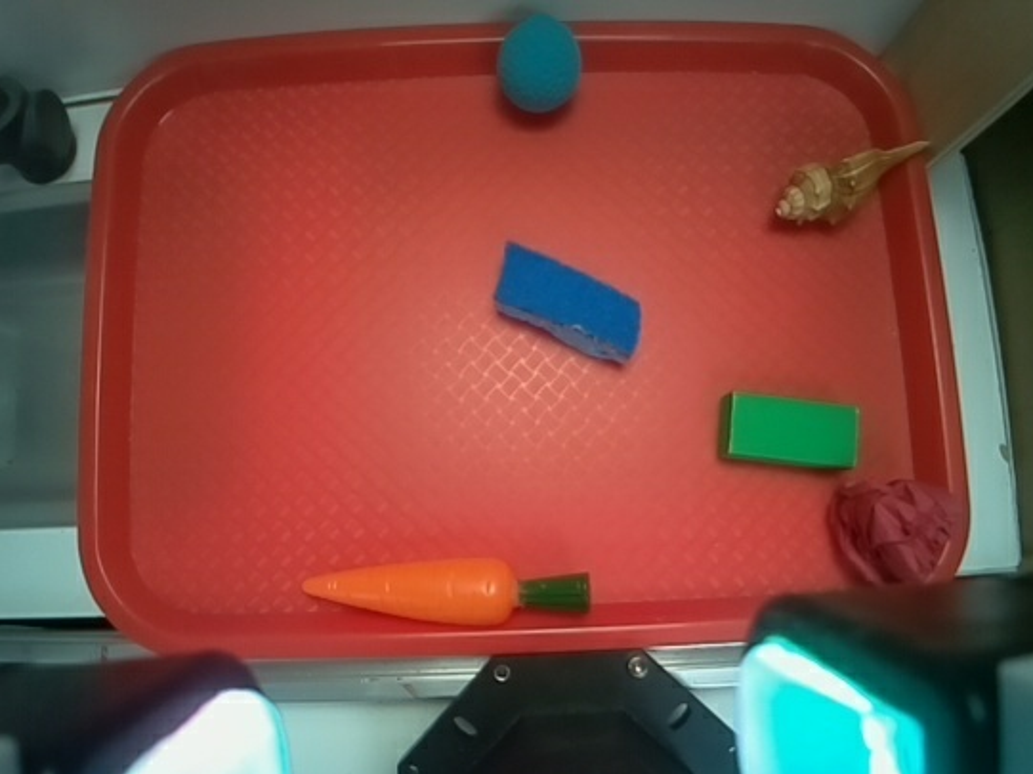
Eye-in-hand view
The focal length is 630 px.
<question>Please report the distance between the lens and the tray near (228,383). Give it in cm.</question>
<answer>Maybe 28.0 centimetres.</answer>
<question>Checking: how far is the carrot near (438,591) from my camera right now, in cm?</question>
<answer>About 26.0 centimetres.</answer>
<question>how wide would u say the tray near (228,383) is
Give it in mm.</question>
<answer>I'd estimate 247 millimetres.</answer>
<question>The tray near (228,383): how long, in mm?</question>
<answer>About 388 millimetres, I think.</answer>
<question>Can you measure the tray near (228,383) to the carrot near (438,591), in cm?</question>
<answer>Best guess: 13.4 centimetres.</answer>
